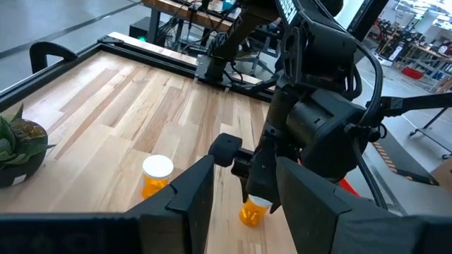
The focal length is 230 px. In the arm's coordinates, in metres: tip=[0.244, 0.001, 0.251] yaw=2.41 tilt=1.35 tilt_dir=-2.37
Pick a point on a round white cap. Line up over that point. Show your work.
Round white cap: at (157, 163)
Where the gripper would land: below the image
Error right in the image ≈ -0.065 m
Error up in the image ≈ 0.183 m
Image right, in the arm's axes = (cos(yaw), sin(yaw)) = (cos(2.41), sin(2.41)) = (-0.744, 0.668)
Image up, in the arm's axes = (-sin(yaw), cos(yaw)) = (-0.668, -0.744)
Move = error right × image right + error up × image up = -0.065 × (-0.744, 0.668) + 0.183 × (-0.668, -0.744) = (-0.074, -0.180) m
Goal = tip + move = (0.244, 0.001) + (-0.074, -0.180) = (0.170, -0.179) m
Length of the move = √((-0.074)² + (-0.180)²) = 0.195 m
Lined up before the move (within 0.02 m)? 0.195 ≥ 0.02, so no
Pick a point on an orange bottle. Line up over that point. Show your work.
Orange bottle: at (256, 205)
Where the gripper would land: below the image
Error right in the image ≈ 0.101 m
Error up in the image ≈ 0.157 m
Image right, in the arm's axes = (cos(yaw), sin(yaw)) = (cos(2.41), sin(2.41)) = (-0.744, 0.668)
Image up, in the arm's axes = (-sin(yaw), cos(yaw)) = (-0.668, -0.744)
Move = error right × image right + error up × image up = 0.101 × (-0.744, 0.668) + 0.157 × (-0.668, -0.744) = (-0.180, -0.049) m
Goal = tip + move = (0.244, 0.001) + (-0.180, -0.049) = (0.064, -0.048) m
Length of the move = √((-0.180)² + (-0.049)²) = 0.187 m
Lined up before the move (within 0.02 m)? 0.187 ≥ 0.02, so no
